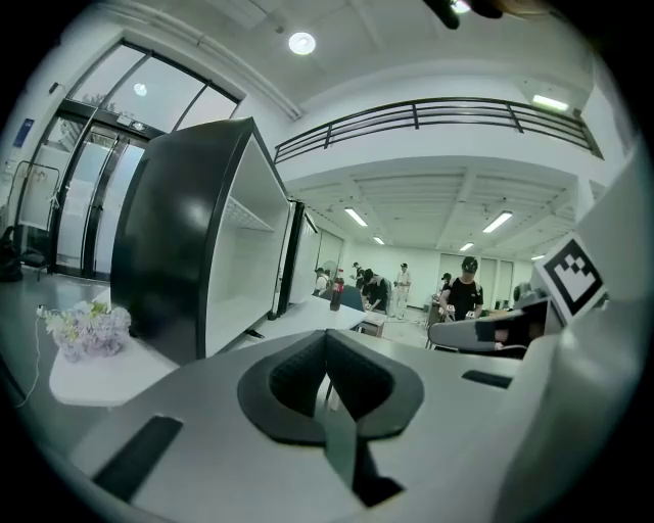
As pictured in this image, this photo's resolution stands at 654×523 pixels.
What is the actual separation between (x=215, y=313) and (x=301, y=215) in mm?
469

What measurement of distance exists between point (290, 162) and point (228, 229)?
282.8 centimetres

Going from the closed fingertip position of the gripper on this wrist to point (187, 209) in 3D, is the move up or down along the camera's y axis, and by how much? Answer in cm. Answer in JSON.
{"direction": "up", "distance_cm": 12.8}

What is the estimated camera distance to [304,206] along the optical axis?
626 millimetres

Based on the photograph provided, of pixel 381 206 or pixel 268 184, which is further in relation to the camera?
pixel 381 206

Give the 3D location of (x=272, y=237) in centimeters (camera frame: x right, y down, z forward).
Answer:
(-20.8, -7.3, 58.1)

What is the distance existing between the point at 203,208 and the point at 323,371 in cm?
26.3

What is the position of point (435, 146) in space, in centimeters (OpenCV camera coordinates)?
(125.8, -125.2, 130.7)

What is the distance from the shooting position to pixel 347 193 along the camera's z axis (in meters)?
3.15

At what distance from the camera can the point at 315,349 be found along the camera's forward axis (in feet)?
0.29

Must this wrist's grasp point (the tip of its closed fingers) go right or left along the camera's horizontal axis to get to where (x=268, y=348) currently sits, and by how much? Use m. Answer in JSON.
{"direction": "left", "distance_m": 0.040}

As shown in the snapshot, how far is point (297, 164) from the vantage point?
2.57 m

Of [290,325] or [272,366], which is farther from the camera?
[290,325]

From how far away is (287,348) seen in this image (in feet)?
0.25

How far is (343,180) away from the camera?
2477mm

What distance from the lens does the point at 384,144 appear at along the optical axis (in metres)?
1.68

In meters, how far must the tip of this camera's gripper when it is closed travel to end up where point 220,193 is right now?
0.25

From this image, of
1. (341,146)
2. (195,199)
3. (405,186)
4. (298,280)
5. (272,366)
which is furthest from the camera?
(405,186)

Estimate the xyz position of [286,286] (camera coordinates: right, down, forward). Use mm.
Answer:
(-154, 121, 592)

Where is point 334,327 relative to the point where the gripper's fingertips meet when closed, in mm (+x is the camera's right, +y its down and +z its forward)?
(30, 244, 495)

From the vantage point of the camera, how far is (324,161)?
7.202 feet

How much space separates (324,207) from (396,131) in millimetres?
2847

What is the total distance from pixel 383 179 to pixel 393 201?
2.690 feet

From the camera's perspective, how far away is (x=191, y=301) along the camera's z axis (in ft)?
0.61

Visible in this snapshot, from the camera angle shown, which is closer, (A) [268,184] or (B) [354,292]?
(A) [268,184]

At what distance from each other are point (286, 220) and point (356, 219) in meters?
3.38

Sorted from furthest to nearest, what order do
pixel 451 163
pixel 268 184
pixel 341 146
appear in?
pixel 341 146 → pixel 451 163 → pixel 268 184
